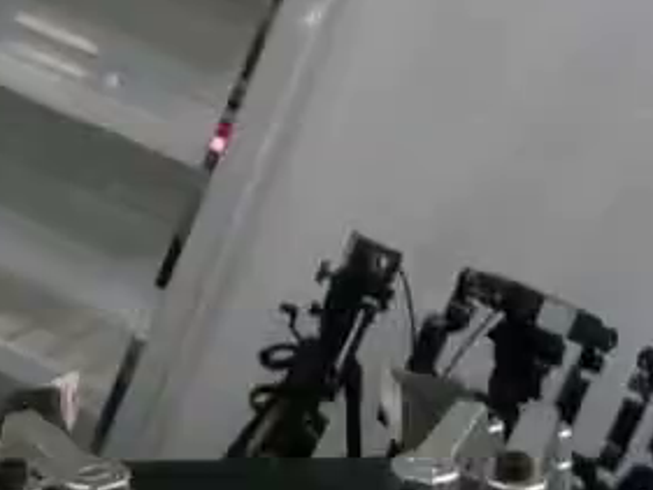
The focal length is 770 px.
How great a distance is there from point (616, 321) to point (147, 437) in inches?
37.66

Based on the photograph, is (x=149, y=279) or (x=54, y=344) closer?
(x=54, y=344)

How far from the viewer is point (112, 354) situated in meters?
1.183

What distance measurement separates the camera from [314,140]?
1.526 meters

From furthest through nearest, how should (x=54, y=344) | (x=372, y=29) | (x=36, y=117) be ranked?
(x=372, y=29)
(x=36, y=117)
(x=54, y=344)

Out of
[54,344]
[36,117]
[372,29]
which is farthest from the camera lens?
[372,29]

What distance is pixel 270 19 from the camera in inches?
35.31

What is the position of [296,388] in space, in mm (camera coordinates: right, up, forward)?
(-45, -196, 1058)

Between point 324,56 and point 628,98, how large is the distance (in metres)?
0.598

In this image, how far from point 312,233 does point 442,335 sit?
463 millimetres

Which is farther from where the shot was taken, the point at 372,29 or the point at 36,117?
the point at 372,29

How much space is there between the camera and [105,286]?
137.3 centimetres

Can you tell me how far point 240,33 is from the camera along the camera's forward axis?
1.389 meters

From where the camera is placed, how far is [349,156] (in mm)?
1537

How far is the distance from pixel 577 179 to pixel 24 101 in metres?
1.078

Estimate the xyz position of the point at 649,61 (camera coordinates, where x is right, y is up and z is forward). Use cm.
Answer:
(61.7, 35.6, 158.0)

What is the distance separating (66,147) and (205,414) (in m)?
0.582

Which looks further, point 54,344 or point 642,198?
point 642,198

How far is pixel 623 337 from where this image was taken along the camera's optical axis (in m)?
1.628

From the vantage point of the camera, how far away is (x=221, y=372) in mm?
1504

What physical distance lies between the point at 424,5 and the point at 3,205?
0.898 m

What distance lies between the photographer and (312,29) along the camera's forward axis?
1484 millimetres

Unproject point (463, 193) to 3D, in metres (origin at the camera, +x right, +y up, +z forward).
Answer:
(0.263, 0.101, 1.571)
